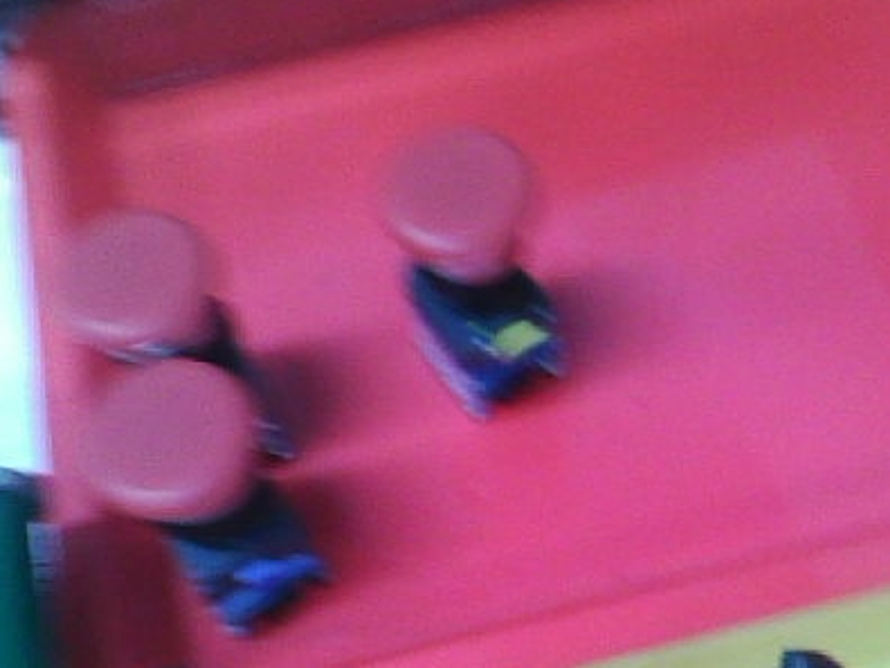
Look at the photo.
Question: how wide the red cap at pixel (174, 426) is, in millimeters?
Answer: 36 millimeters.

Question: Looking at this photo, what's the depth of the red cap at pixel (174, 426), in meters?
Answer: 0.236 meters.

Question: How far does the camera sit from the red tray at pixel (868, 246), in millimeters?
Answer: 341 millimeters.

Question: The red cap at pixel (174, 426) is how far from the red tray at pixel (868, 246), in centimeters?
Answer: 21.9 centimeters.

